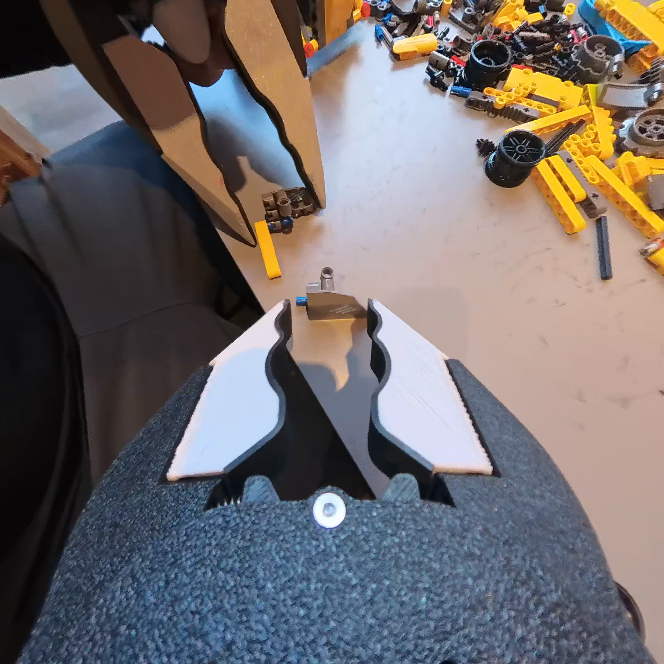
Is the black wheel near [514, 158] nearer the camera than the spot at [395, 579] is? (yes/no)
no

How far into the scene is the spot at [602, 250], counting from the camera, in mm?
I'd say 184 mm.

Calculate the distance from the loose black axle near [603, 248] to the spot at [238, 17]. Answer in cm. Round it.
Around 24 cm, point to point.

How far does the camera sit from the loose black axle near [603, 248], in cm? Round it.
It's 18 cm away.

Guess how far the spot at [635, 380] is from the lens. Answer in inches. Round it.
6 in or so.

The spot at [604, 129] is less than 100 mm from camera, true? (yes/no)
no

